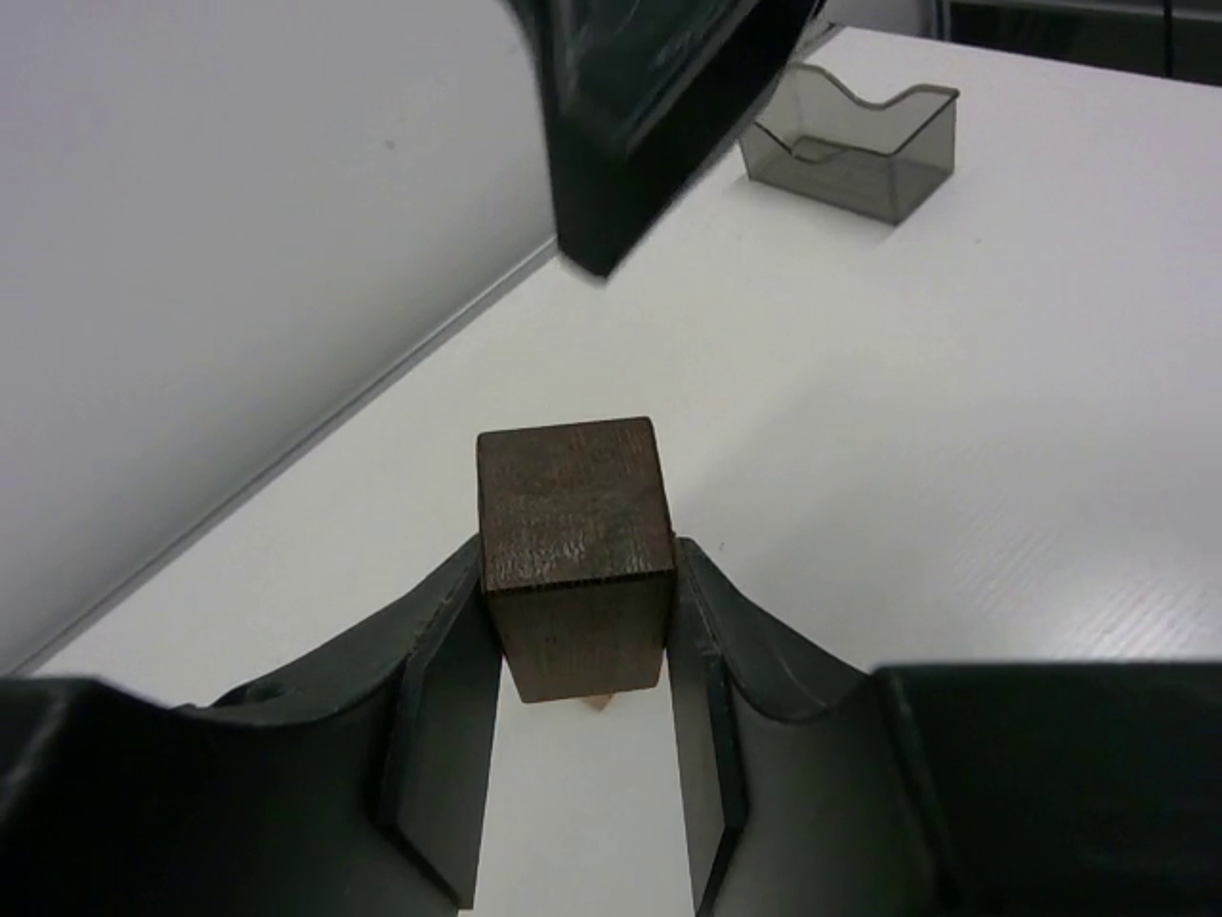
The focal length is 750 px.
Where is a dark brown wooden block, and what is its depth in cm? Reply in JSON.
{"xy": [573, 554], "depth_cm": 11.8}
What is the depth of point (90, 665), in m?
0.582
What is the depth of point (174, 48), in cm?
50.9
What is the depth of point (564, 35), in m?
0.118
